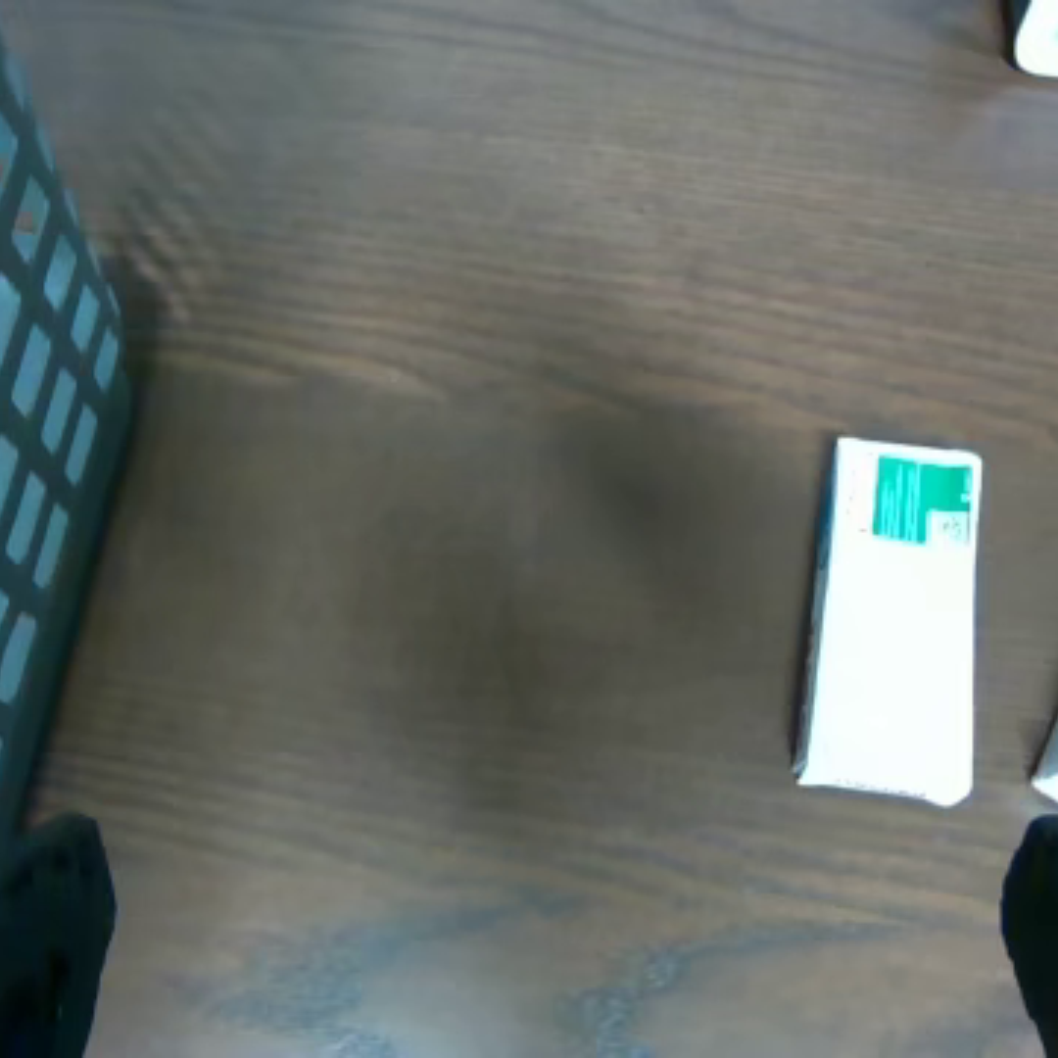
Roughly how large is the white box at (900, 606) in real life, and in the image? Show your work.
Actual span ≈ 12.1 cm
Edge pixels: (881, 791), (917, 449)
Span in pixels = sqrt((917 - 881)^2 + (791 - 449)^2) = 344 px
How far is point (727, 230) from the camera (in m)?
0.411
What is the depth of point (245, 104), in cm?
43.6
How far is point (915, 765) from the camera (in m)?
0.298
